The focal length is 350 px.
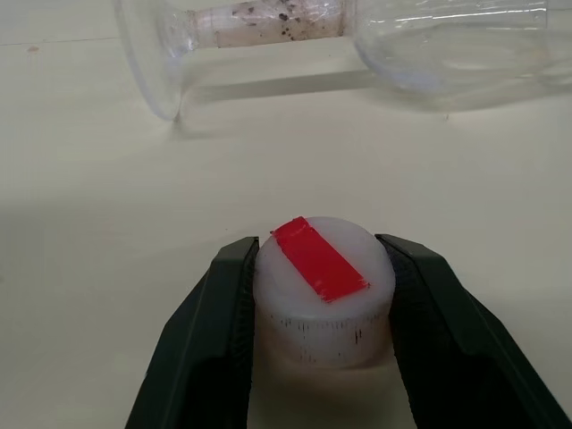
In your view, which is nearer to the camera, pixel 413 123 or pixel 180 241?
pixel 180 241

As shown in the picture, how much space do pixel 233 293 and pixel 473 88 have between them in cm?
15.8

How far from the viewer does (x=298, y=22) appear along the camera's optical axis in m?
0.147

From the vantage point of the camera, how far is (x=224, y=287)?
0.229 ft

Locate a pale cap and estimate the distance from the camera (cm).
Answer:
[322,290], 7.4 cm

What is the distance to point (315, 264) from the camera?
0.079 meters

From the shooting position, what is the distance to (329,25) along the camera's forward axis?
0.493ft

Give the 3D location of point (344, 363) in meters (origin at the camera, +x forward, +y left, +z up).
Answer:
(0.078, -0.014, -0.033)

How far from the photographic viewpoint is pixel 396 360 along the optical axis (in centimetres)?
7.9

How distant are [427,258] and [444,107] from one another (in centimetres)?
11.0

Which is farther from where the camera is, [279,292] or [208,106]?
[208,106]

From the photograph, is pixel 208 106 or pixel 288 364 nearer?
pixel 288 364

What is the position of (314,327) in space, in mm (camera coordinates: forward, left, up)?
(74, -7, -24)

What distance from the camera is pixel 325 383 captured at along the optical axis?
0.078 m

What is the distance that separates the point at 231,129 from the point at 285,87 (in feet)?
0.127

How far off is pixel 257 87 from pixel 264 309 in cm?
12.9

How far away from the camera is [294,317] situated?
7.4 centimetres

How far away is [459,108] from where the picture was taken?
0.157 m
